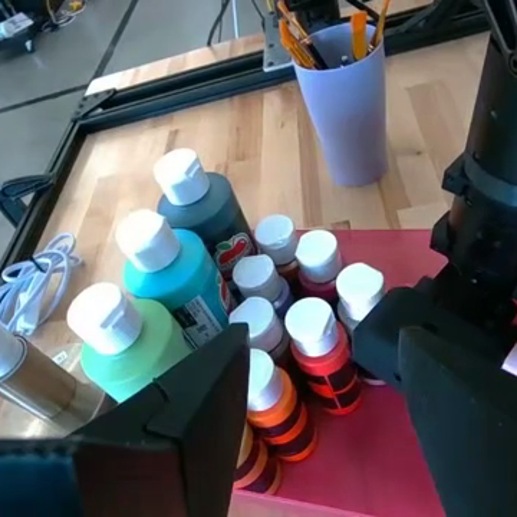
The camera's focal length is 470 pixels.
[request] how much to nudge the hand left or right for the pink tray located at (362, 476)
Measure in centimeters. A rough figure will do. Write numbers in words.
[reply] Four centimetres to the right.
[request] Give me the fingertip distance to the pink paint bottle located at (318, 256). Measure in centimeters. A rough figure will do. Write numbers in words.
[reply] Seventeen centimetres.
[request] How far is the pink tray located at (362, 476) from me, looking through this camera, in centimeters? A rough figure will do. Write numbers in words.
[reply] Twenty-nine centimetres.
